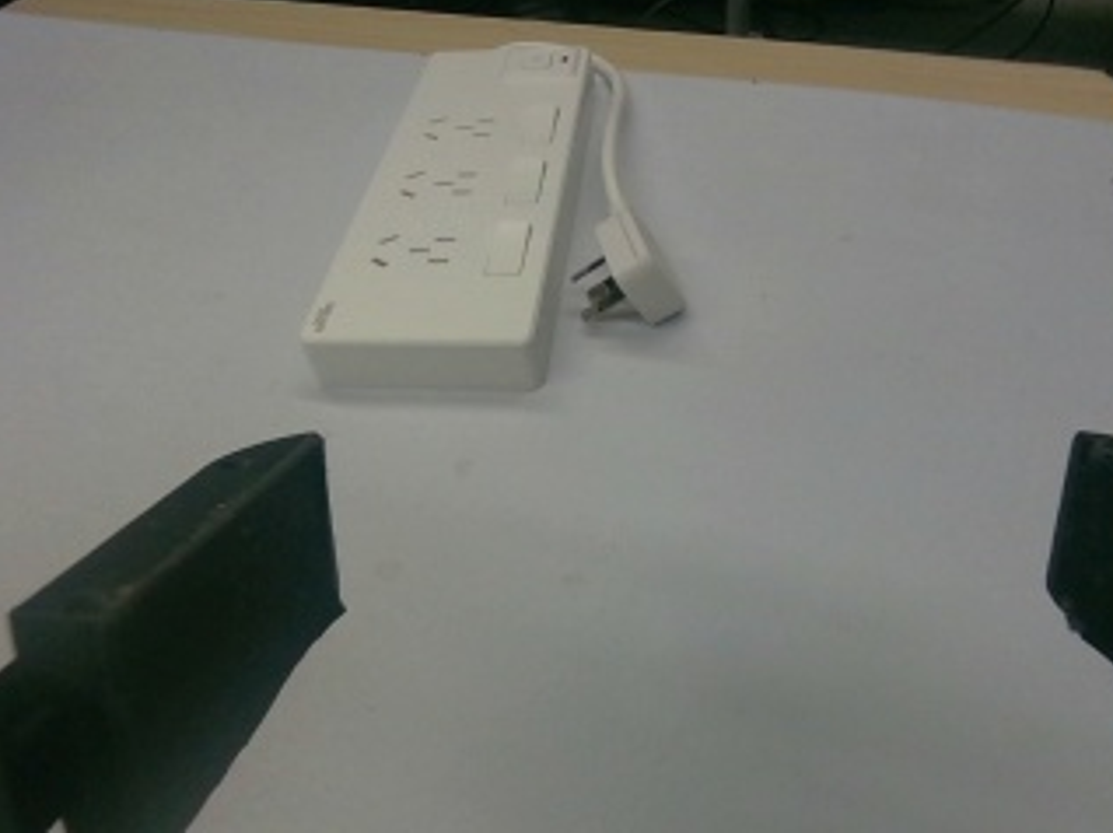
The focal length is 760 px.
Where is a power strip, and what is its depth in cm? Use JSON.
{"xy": [435, 302], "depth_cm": 27.7}
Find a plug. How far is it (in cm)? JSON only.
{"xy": [638, 285], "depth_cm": 27.5}
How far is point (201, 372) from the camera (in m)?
0.30
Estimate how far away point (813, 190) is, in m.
0.34
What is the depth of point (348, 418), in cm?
27.7
